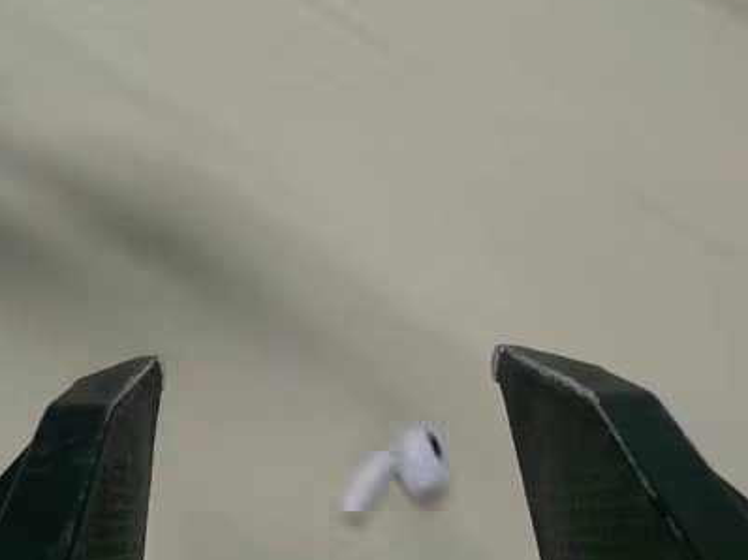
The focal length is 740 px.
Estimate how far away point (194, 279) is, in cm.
22.4
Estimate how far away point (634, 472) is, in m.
0.066
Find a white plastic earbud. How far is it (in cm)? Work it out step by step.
Position in the image: (412, 459)
Opposite edges: (354, 477), (444, 457)
Apparent size = sqrt((444 - 354)^2 + (477 - 457)^2) = 92 px
Actual size ≈ 2.4 cm
Distance = focal length * actual size / apparent size = 740 * 2.4 / 92 = 19.3 cm
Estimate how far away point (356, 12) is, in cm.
32.2
